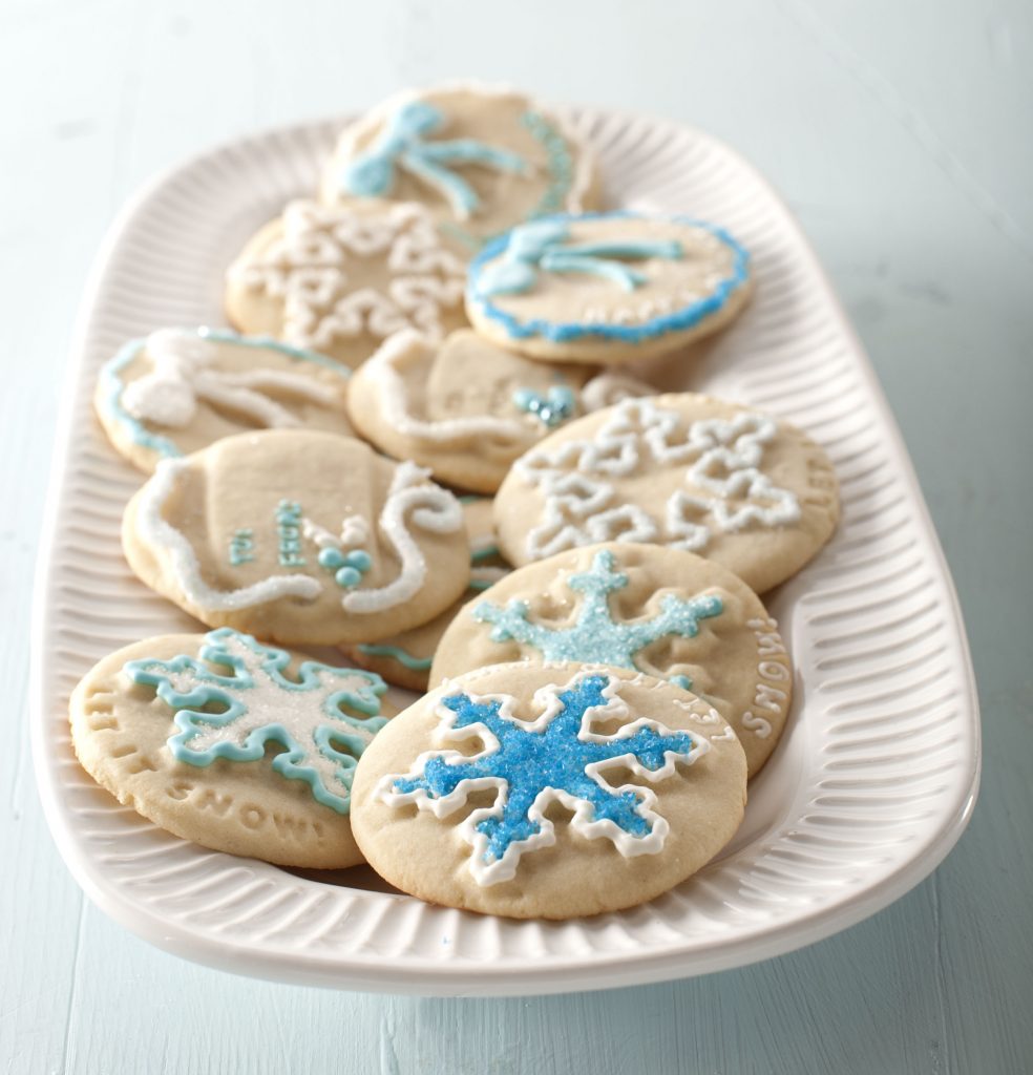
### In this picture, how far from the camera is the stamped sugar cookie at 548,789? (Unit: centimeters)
43.5 centimeters

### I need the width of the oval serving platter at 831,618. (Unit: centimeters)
19.5 centimeters

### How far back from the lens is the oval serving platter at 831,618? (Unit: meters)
0.498 meters

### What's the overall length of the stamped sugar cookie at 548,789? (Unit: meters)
0.075 meters

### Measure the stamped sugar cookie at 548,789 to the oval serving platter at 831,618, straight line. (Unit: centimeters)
9.3 centimeters

